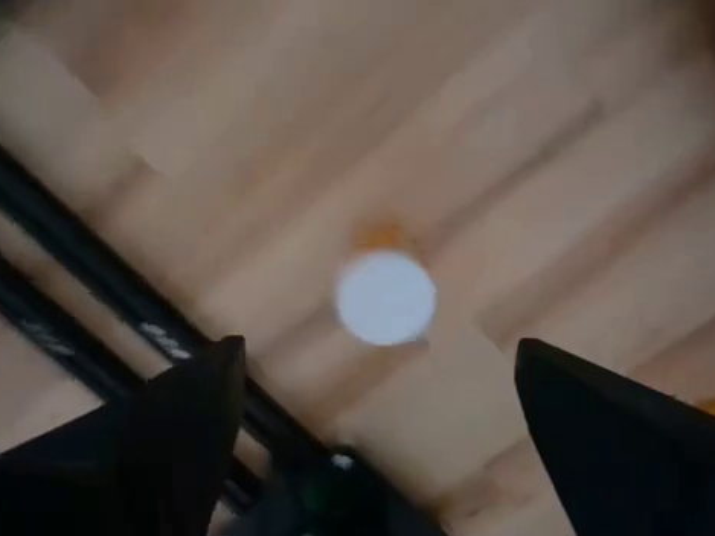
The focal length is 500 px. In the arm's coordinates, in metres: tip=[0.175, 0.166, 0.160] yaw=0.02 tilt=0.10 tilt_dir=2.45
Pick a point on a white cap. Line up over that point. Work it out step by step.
White cap: pixel (384, 288)
Going straight down, the gripper lands at: (390, 252)
Error right in the image ≈ -0.001 m
Error up in the image ≈ -0.017 m
Image right, in the arm's axes = (cos(yaw), sin(yaw)) = (cos(0.02), sin(0.02)) = (1.000, 0.020)
Image up, in the arm's axes = (-sin(yaw), cos(yaw)) = (-0.020, 1.000)
Move = error right · image right + error up · image up = -0.001 · (1.000, 0.020) + (-0.017) · (-0.020, 1.000) = (-0.001, -0.017) m
Goal = tip + move = (0.175, 0.166) + (-0.001, -0.017) = (0.174, 0.149) m
Distance to move = √((-0.001)² + (-0.017)²) = 0.017 m
Already lined up (within 0.02 m)? 0.017 < 0.02, so yes
